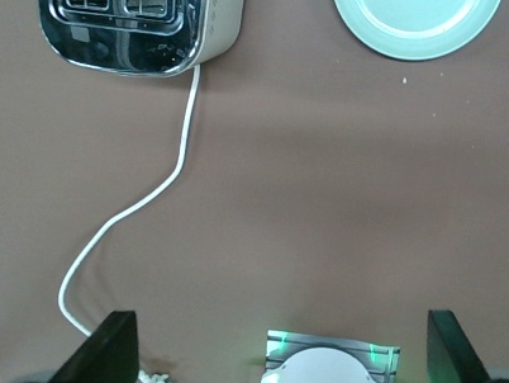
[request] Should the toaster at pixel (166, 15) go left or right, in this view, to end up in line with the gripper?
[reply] right
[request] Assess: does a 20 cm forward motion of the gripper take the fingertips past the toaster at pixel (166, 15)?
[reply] no
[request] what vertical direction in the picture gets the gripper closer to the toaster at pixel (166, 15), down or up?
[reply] up
